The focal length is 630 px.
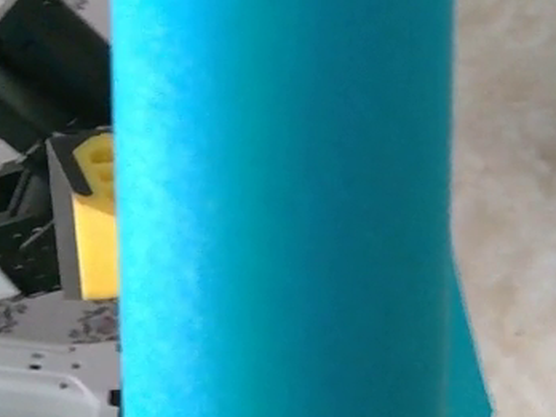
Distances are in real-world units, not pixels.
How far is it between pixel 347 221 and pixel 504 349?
0.41 meters

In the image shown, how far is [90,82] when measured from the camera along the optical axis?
0.990 feet

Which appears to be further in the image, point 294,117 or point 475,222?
point 475,222

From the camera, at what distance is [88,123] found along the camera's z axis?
0.31m

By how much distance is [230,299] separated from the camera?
1.79 inches

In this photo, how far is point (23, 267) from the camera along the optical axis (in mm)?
358

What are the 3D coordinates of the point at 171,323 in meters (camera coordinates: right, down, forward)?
(-0.008, 0.009, 0.047)

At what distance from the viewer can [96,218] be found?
0.597 feet

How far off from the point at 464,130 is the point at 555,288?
8.09 inches

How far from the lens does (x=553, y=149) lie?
0.48 meters

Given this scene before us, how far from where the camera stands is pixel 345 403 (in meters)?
0.05

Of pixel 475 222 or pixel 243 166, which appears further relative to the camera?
pixel 475 222

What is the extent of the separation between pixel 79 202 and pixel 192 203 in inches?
5.73

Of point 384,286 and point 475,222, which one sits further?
point 475,222

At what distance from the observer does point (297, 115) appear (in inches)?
1.79

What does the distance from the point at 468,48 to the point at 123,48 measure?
63.5 cm

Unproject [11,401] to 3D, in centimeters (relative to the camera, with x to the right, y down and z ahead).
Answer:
(-19.7, 14.3, 45.4)

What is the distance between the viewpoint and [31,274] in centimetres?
36.1

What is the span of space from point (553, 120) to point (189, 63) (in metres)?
0.50

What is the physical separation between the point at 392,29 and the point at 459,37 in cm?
65.7

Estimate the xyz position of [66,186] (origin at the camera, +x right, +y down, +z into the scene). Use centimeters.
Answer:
(-6.4, -0.7, 19.0)
